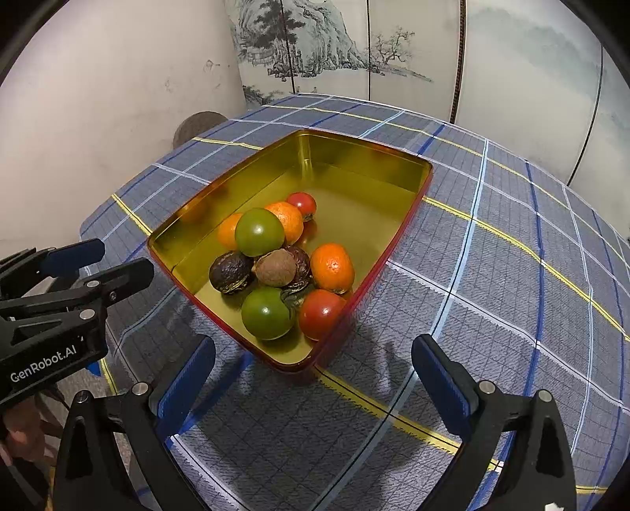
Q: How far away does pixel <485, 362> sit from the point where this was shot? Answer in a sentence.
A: Pixel <485, 362> is at a depth of 13.9 centimeters.
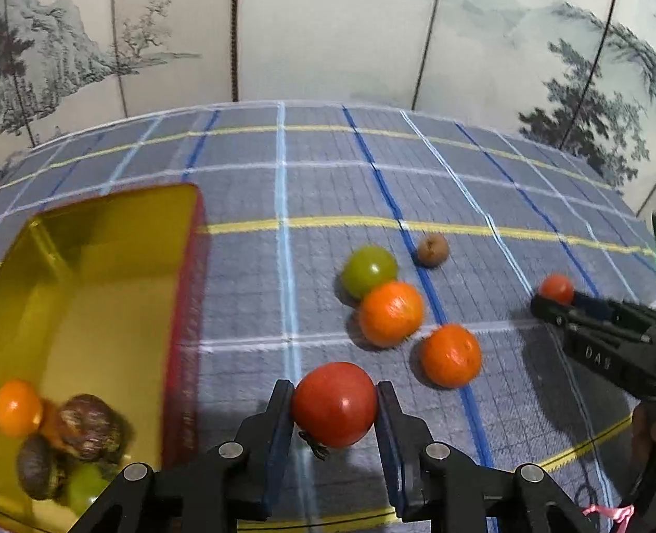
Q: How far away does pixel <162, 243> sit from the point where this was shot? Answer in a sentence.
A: Pixel <162, 243> is at a depth of 24.0 centimeters.
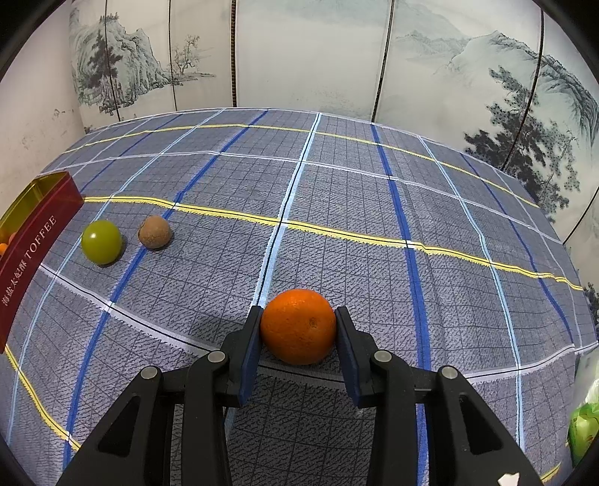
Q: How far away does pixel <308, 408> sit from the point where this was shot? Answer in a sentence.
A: Pixel <308, 408> is at a depth of 9.7 centimeters.
